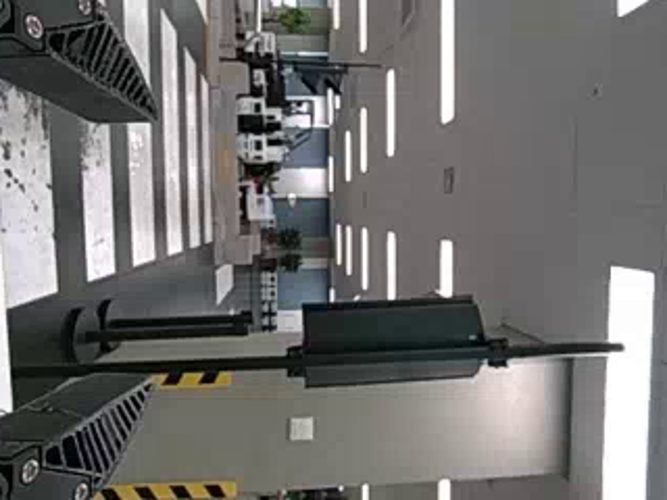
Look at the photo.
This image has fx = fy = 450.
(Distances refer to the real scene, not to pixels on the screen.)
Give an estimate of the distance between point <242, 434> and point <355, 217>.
approximately 7.29 m
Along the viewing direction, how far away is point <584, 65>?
approximately 2.44 m
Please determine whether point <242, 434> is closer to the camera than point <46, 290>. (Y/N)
N
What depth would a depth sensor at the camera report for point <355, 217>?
approximately 9.46 m
